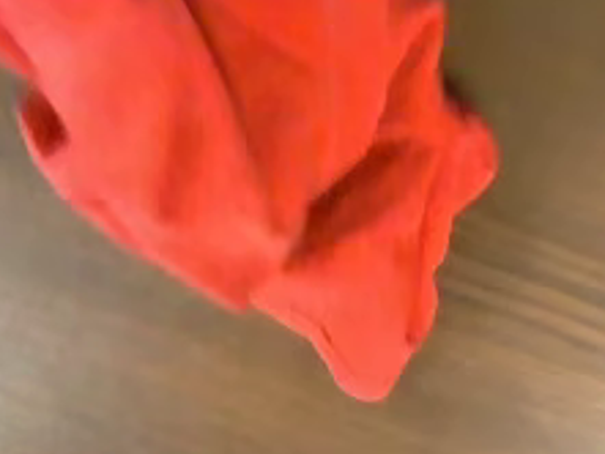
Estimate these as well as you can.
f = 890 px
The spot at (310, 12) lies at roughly 0.344 metres from the camera.
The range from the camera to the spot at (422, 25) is 0.364 metres.
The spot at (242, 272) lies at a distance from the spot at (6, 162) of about 0.136 metres.
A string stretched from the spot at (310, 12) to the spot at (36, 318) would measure 0.194 metres.
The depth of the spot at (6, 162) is 0.423 metres.
